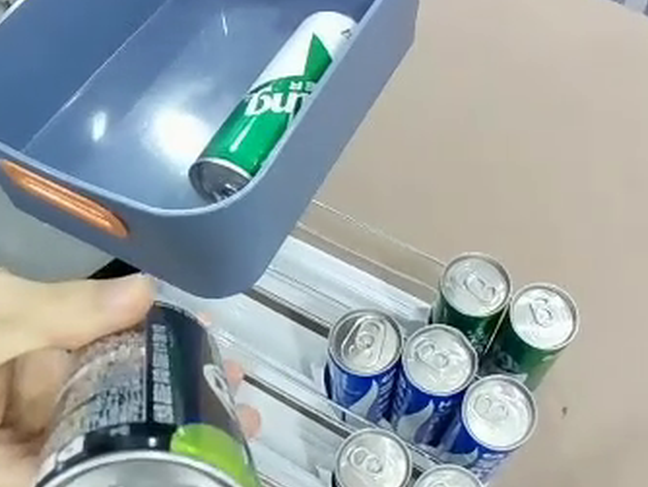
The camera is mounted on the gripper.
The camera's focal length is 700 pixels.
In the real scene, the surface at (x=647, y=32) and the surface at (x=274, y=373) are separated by 66.2cm, point to point.
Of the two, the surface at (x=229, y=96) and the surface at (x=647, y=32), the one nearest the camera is the surface at (x=229, y=96).
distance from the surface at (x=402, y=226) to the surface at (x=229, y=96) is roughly 30.0cm
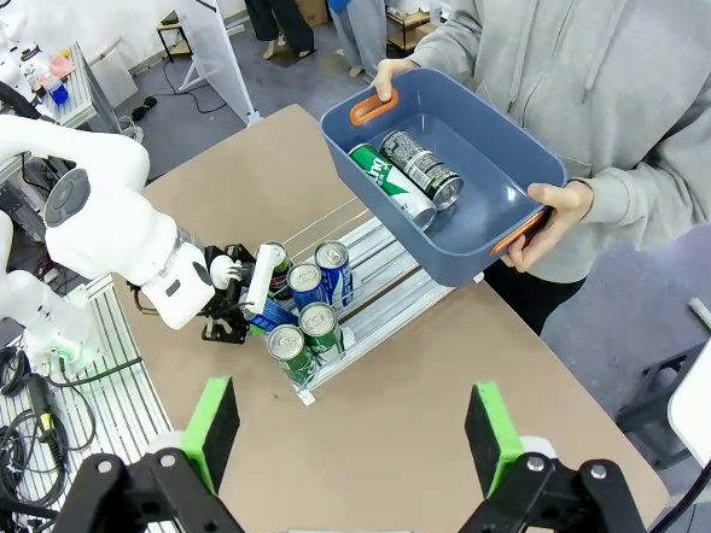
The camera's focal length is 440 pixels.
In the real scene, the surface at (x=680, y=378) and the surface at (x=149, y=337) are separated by 147.0cm, point to point.
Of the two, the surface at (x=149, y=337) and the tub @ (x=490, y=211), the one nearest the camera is the tub @ (x=490, y=211).
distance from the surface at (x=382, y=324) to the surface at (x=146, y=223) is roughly 43.4cm
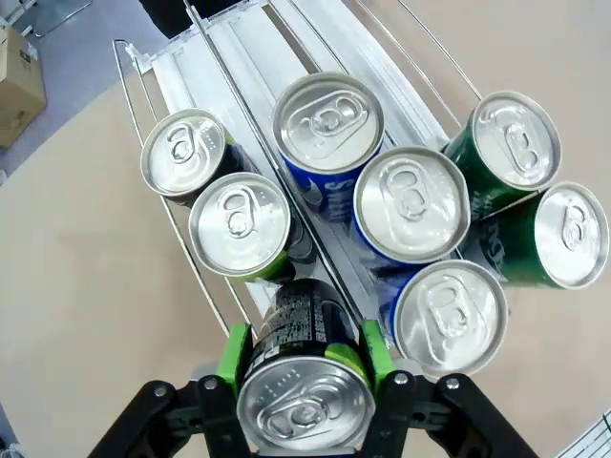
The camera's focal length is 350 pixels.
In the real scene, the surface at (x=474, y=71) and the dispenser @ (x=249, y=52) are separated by 22.7cm, point to point.
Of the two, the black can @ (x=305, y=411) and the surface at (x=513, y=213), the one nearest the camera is the black can @ (x=305, y=411).
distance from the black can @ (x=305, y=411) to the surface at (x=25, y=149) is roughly 206.7cm
